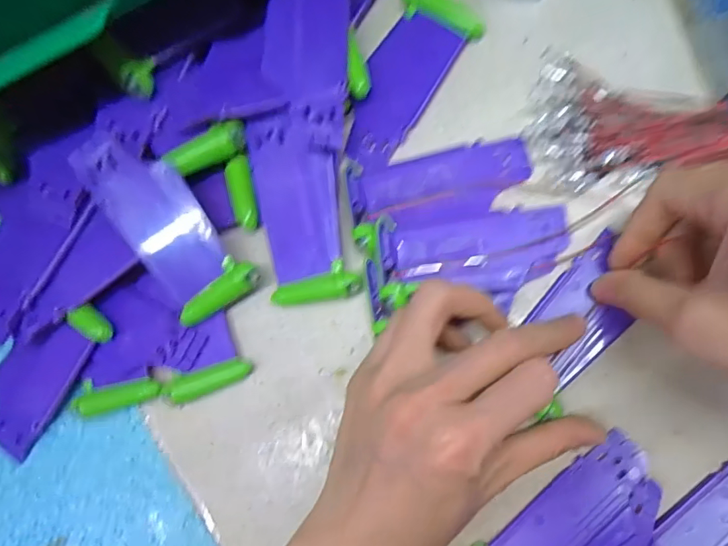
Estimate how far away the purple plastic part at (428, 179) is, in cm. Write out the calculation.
Opposite edges: (350, 196), (530, 157)
Actual size ≈ 8.8 cm
Size in the image = √((530 - 350)² + (196 - 157)²) = 184 px
Focal length ≈ 500 px
Distance from the camera = focal length × actual size / size in the image = 500 × 8.8 / 184 = 23.9 cm
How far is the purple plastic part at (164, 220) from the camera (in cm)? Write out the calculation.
Opposite edges: (105, 138), (226, 308)
Actual size ≈ 9.6 cm
Size in the image = √((226 - 105)² + (308 - 138)²) = 209 px
Distance from the camera = focal length × actual size / size in the image = 500 × 9.6 / 209 = 23.0 cm
